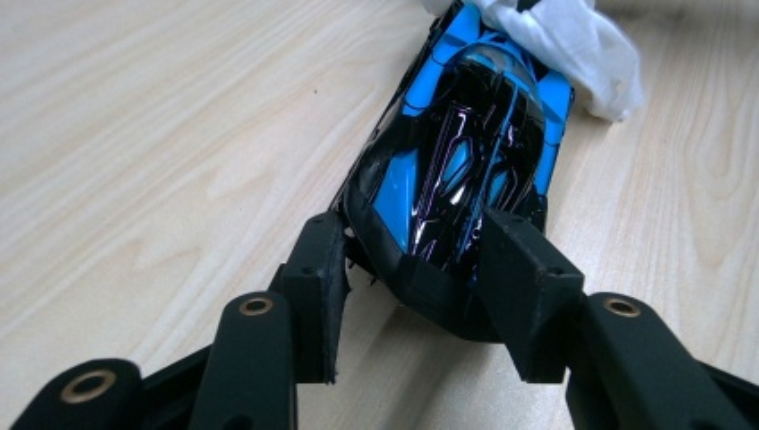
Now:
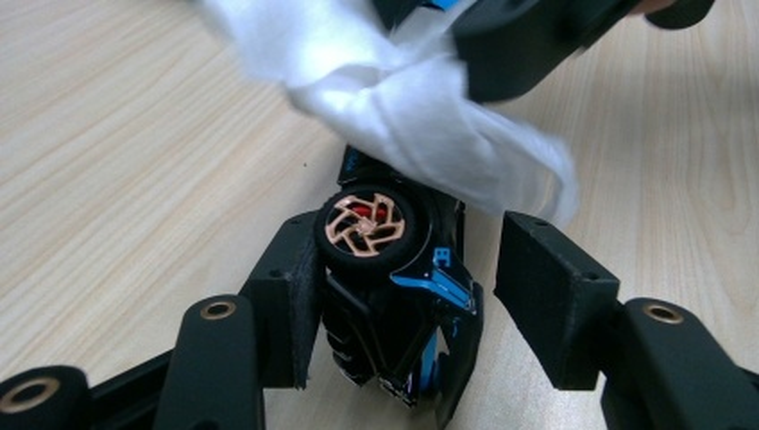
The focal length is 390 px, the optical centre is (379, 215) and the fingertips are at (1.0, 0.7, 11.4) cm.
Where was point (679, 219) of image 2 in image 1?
[667, 179]
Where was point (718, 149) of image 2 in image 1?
[725, 120]
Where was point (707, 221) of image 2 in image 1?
[695, 183]
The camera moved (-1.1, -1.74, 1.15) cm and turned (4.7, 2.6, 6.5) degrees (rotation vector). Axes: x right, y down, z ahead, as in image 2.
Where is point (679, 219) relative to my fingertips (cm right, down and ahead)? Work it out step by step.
Same point in image 1: (667, 179)
Lens distortion: small
With the camera's turn undone = (667, 179) rotated by (-4.7, -2.6, -6.5) degrees = (635, 182)
Shift in x = 635 - 679 = -44 px
Pixels from centre = 635 - 379 = 256 px
Depth = (focal length · move right - pixels from centre · move ahead) / shift = (390 · (-1.1) - 256 · 1.15) / (-44) = (-429 - 294.4) / (-44) = -723.4 / (-44) = 16.4 cm
Right of the camera ≈ 12.8 cm
Down from the camera ≈ 0.2 cm
From the fingertips = (right, down, depth) - fingertips = (12.8, 0.2, 16.4) - (1.0, 0.7, 11.4) = (11.8, -0.5, 5.0) cm
If I closed now, would that point be between the fingertips? no
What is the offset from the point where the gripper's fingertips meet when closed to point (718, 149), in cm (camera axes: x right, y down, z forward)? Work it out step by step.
Same point in image 1: (725, 120)
Lens distortion: small
With the camera's turn undone = (725, 120) rotated by (-4.7, -2.6, -6.5) degrees = (678, 121)
Shift in x = 678 - 718 = -40 px
Pixels from centre = 678 - 379 = 299 px
Depth = (focal length · move right - pixels from centre · move ahead) / shift = (390 · (-1.1) - 299 · 1.15) / (-40) = (-429 - 343.85) / (-40) = -772.85 / (-40) = 19.3 cm
Right of the camera ≈ 17.0 cm
Down from the camera ≈ -3.3 cm
From the fingertips = (right, down, depth) - fingertips = (17.0, -3.3, 19.3) - (1.0, 0.7, 11.4) = (16.0, -4.0, 7.9) cm
If I closed now, would that point be between the fingertips? no
